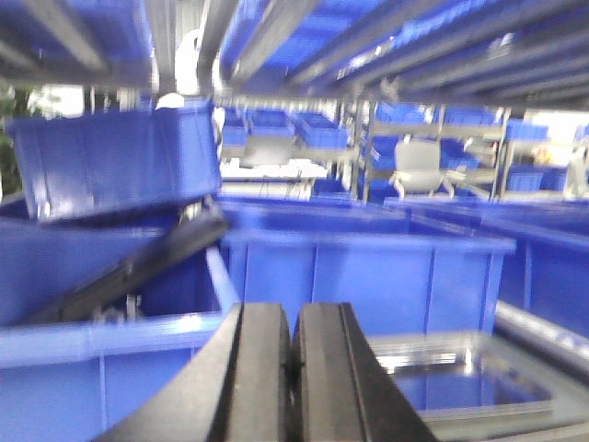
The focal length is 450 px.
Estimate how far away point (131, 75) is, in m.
1.058
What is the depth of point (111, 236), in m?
0.725
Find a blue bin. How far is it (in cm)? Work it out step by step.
Pixel: (113, 161)
Endpoints: (110, 112), (120, 211)
Size in pixels = sqrt((120 - 110)**2 + (211 - 112)**2) = 100 px
Physical size ~ 17.3 cm
Depth = focal length * physical size / size in pixels = 450 * 17.3 / 100 = 77.8 cm
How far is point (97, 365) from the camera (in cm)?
32.5
